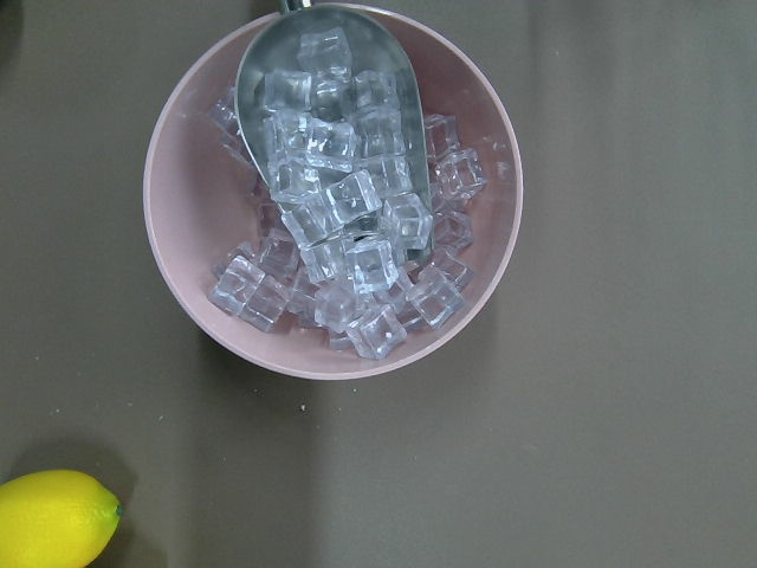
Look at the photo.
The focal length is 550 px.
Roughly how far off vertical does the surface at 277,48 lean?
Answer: 45°.
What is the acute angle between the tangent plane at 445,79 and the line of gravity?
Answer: 16°.
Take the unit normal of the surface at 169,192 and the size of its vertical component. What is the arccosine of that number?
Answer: 75°.
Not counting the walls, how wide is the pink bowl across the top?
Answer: 19.2 cm.
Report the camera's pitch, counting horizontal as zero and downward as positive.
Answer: 87°.
